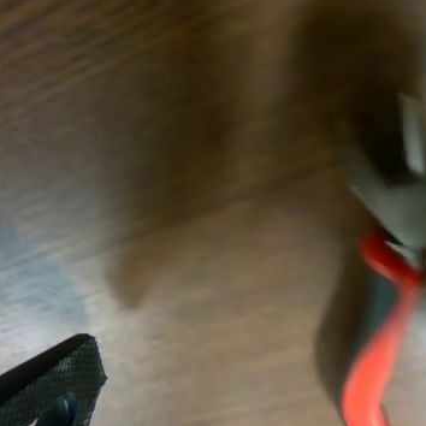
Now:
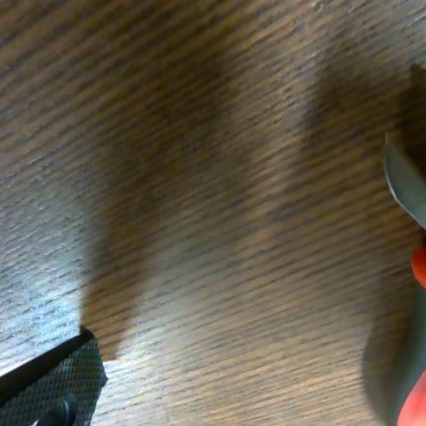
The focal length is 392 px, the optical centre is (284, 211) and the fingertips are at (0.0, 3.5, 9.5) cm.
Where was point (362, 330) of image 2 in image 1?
[318, 307]
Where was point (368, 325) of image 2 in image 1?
[324, 303]
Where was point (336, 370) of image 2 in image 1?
[293, 346]
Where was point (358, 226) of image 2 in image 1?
[317, 209]
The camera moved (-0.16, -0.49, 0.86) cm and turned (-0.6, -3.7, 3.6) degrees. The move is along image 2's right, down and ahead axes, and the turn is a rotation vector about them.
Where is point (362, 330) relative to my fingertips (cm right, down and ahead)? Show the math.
Match in image 1: (318, 307)
Lens distortion: small
Without the rotation = (318, 307) rotated by (0.6, 3.7, -3.6) degrees = (349, 300)
Shift in y = 300 − 330 = -30 px
Pixels from centre = 300 − 211 = 89 px
Depth = (focal length × move down − pixels from centre × move ahead) ÷ shift = (392 × (-0.49) − 89 × 0.86) ÷ (-30) = (-192.08 − 76.54) ÷ (-30) = -268.62 ÷ (-30) = 9.0 cm
Right of the camera = (x − centre x) × depth ÷ focal length = (362 − 284) × 9.0 ÷ 392 = 1.8 cm
Down from the camera = (y − centre y) × depth ÷ focal length = (330 − 211) × 9.0 ÷ 392 = 2.7 cm
Offset = (right, down, depth) − fingertips = (1.8, 2.7, 9.0) − (0.0, 3.5, 9.5) = (1.8, -0.8, -0.5) cm
Between the fingers? yes
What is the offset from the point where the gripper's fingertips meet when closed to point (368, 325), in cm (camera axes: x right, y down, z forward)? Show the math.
Match in image 1: (324, 303)
Lens distortion: small
Without the rotation = (324, 303) rotated by (0.6, 3.7, -3.6) degrees = (355, 296)
Shift in y = 296 − 325 = -29 px
Pixels from centre = 296 − 211 = 85 px
Depth = (focal length × move down − pixels from centre × move ahead) ÷ shift = (392 × (-0.49) − 85 × 0.86) ÷ (-29) = (-192.08 − 73.1) ÷ (-29) = -265.18 ÷ (-29) = 9.1 cm
Right of the camera = (x − centre x) × depth ÷ focal length = (368 − 284) × 9.1 ÷ 392 = 1.9 cm
Down from the camera = (y − centre y) × depth ÷ focal length = (325 − 211) × 9.1 ÷ 392 = 2.6 cm
Offset = (right, down, depth) − fingertips = (1.9, 2.6, 9.1) − (0.0, 3.5, 9.5) = (1.9, -0.9, -0.4) cm
Between the fingers? maybe
